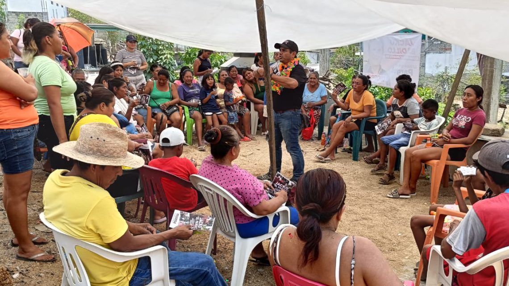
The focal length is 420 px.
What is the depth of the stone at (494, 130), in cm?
507.4
